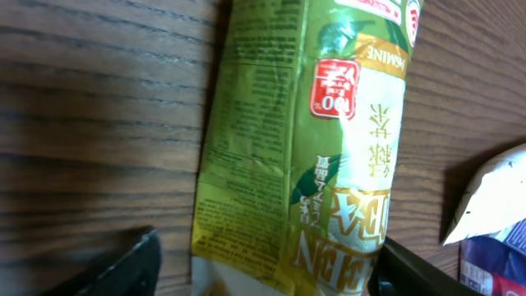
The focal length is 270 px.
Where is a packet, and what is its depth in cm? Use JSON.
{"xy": [300, 151], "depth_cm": 7.7}
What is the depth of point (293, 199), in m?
0.079
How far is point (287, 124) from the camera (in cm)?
7.7
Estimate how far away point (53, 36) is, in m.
0.076
